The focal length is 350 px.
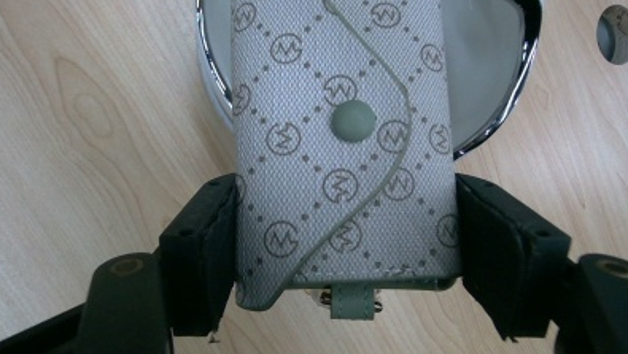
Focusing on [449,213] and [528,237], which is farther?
[449,213]

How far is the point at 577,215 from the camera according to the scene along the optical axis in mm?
282

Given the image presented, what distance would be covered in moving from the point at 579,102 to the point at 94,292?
0.344m

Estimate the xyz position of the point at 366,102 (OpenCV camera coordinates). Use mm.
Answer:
(13, -19, 86)

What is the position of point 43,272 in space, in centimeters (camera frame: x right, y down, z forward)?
(-13.7, 4.8, 17.6)

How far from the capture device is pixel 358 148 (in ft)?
0.279

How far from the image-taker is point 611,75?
11.23 inches

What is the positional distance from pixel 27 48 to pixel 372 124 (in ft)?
0.603

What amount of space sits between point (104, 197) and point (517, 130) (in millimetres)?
280

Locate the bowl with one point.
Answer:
(506, 110)

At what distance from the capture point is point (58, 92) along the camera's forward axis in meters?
0.174

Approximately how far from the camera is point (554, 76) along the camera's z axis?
10.53 inches

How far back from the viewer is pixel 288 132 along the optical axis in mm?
85

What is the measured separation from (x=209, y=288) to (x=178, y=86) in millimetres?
150

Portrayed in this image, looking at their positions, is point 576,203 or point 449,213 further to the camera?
point 576,203

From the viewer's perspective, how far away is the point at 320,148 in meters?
0.085

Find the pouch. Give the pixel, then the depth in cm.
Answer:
(339, 143), 8.5 cm

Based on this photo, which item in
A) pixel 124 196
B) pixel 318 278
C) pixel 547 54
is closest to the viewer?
pixel 318 278

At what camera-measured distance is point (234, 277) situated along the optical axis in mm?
86
